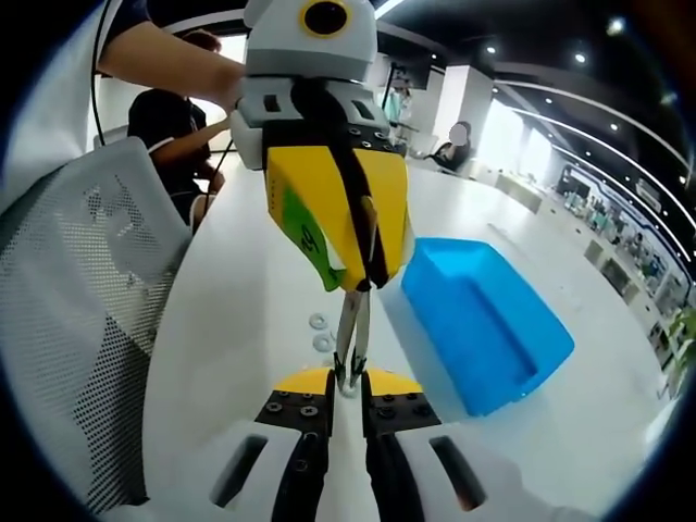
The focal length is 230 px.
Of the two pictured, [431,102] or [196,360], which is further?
[431,102]

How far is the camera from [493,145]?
3336mm

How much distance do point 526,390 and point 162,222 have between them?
0.37m

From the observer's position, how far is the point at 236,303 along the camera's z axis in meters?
0.18

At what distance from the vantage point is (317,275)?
227mm

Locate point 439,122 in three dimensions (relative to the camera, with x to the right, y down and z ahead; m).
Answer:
(1.638, -2.604, 3.330)

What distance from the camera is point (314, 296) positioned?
205 millimetres

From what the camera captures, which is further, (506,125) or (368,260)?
(506,125)

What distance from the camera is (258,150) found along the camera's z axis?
81 mm

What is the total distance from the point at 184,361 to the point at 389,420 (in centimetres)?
14.7

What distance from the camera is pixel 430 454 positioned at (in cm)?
4.4

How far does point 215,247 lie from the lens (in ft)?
0.77

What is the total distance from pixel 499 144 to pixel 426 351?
494.7 cm

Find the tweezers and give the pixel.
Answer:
(350, 336)

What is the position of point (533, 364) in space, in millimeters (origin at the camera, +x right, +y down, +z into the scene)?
(186, 99, 160)

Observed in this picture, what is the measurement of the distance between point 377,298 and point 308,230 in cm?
15.8

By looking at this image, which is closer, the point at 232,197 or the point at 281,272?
the point at 281,272

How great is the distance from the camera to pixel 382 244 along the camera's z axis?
0.221ft
